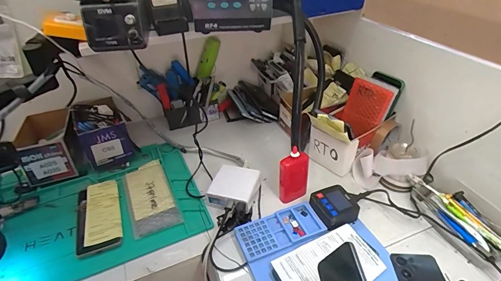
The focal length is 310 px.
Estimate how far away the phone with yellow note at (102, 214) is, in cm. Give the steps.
Edges: (93, 184), (99, 252)
True size: about 13.2 cm
Size in the image = sqrt((99 - 93)^2 + (252 - 184)^2) = 68 px
Distance = focal length * true size / size in the image = 310 * 13.2 / 68 = 60.2 cm
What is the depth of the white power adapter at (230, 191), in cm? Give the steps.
Edges: (207, 189), (257, 198)
True size: about 10.1 cm
Size in the image = sqrt((257 - 207)^2 + (198 - 189)^2) = 51 px
Distance = focal length * true size / size in the image = 310 * 10.1 / 51 = 61.4 cm
